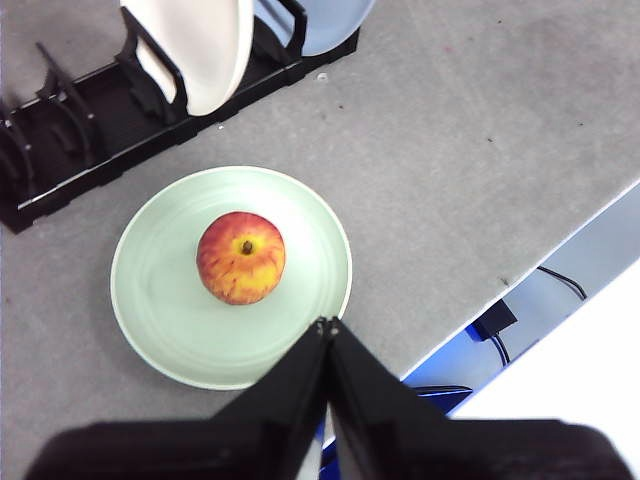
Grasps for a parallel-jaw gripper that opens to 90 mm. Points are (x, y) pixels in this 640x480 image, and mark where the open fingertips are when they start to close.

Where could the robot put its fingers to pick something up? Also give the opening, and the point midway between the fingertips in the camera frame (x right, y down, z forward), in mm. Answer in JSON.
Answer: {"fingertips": [[186, 271], [296, 257]], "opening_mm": 90, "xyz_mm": [-70, 19, 373]}

